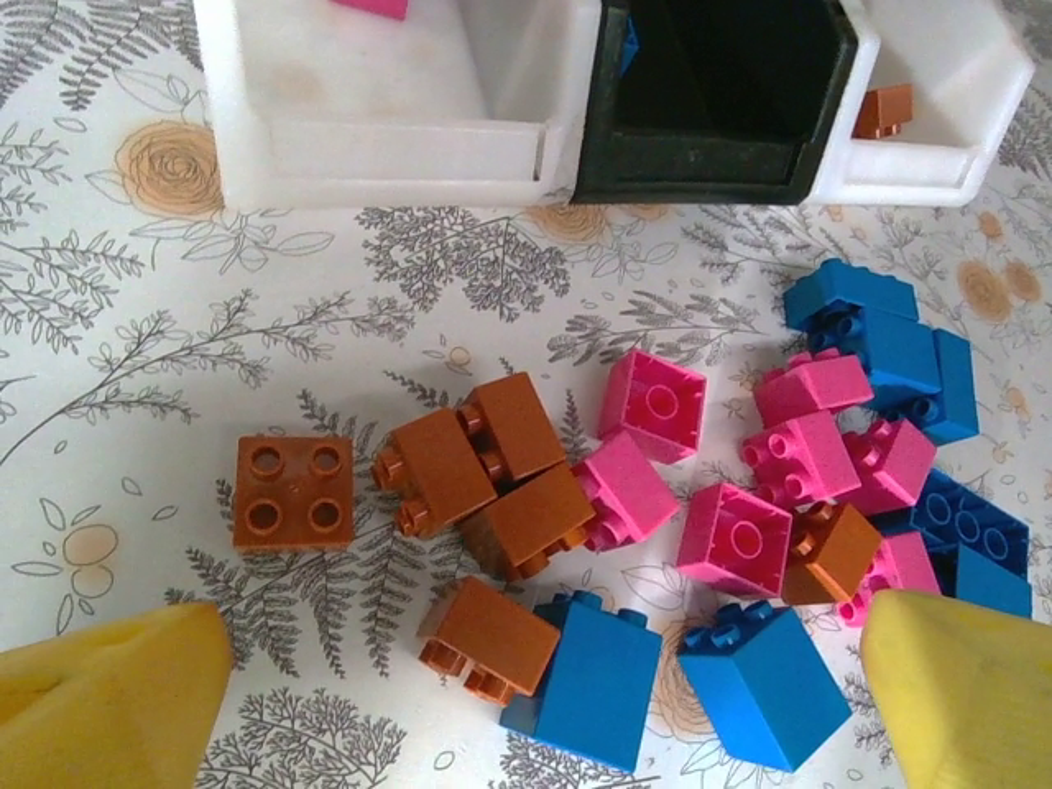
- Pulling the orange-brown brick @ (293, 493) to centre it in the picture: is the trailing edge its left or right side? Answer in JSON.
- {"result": "left"}
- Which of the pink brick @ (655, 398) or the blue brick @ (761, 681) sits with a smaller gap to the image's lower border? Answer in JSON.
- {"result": "the blue brick"}
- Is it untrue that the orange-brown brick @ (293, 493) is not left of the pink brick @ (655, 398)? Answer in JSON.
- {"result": "yes"}
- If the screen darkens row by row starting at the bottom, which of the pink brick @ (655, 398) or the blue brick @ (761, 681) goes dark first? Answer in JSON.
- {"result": "the blue brick"}
